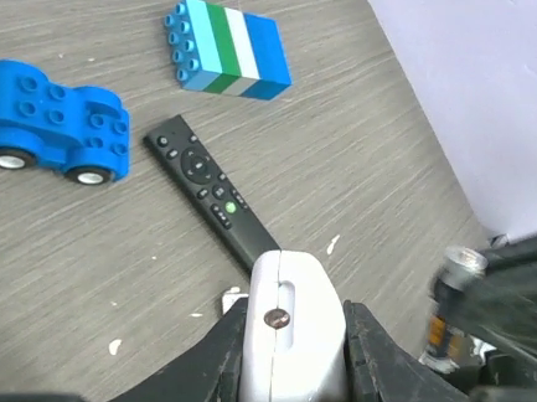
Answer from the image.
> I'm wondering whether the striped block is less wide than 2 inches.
no
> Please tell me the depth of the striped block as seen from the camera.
about 17.2 inches
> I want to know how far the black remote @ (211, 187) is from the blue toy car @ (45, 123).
about 5.2 inches
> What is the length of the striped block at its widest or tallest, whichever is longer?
about 4.1 inches
